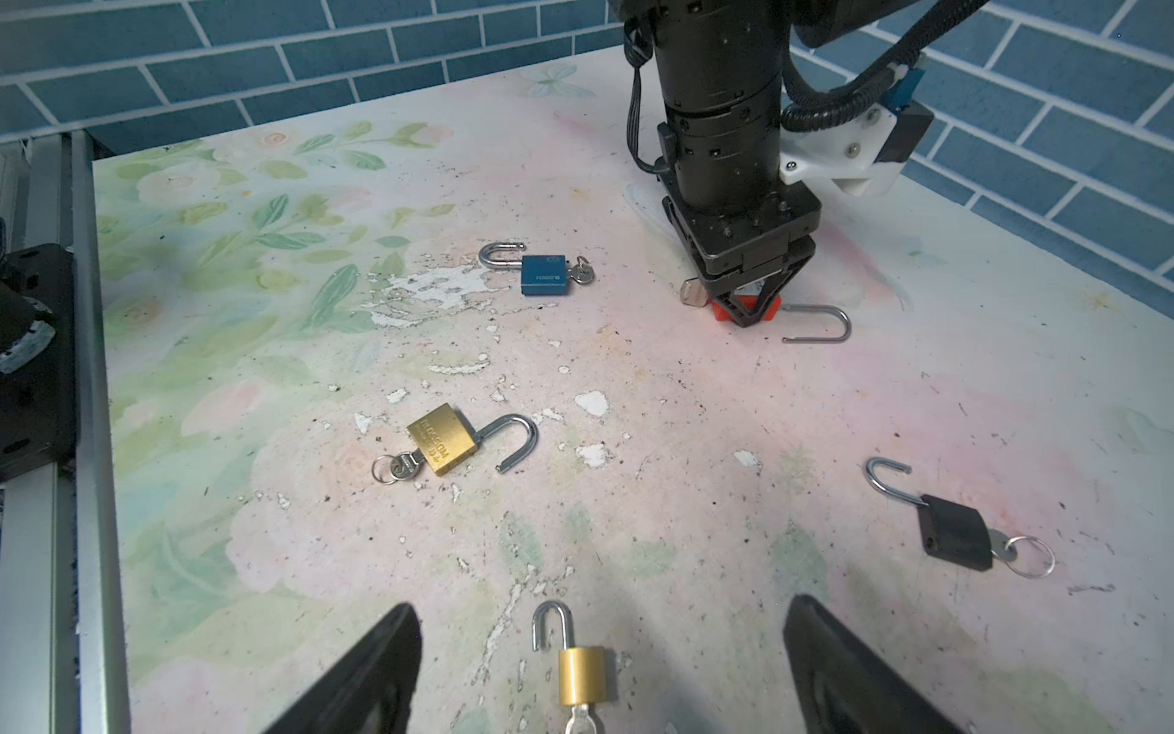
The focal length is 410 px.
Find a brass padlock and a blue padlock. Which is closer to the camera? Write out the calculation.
Brass padlock: pixel (442, 437), depth ≈ 24.0 cm
Blue padlock: pixel (548, 276), depth ≈ 31.7 cm
Comparison: 24.0 < 31.7
Closer: brass padlock
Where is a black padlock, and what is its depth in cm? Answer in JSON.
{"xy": [956, 536], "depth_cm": 22.2}
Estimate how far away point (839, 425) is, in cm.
27.3
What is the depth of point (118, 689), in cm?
17.7
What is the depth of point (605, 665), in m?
0.192
